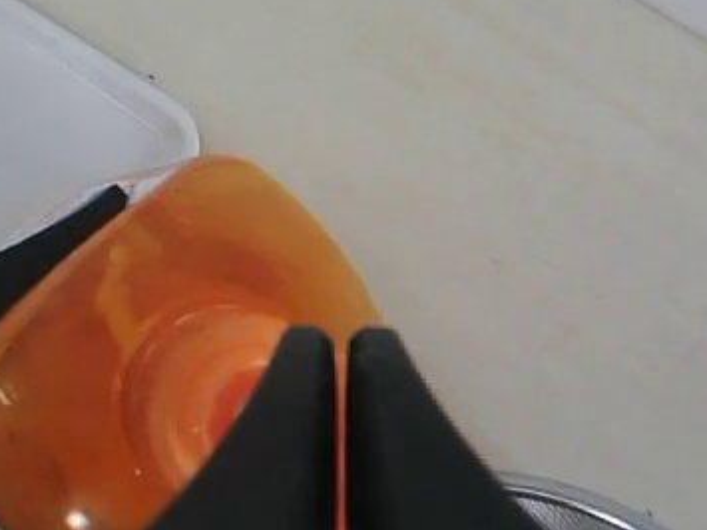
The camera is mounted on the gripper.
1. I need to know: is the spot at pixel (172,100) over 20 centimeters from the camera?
yes
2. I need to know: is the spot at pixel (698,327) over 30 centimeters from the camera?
yes
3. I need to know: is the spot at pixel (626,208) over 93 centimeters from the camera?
no
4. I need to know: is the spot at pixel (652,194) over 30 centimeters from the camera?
yes
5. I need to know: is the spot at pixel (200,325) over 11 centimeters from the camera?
yes
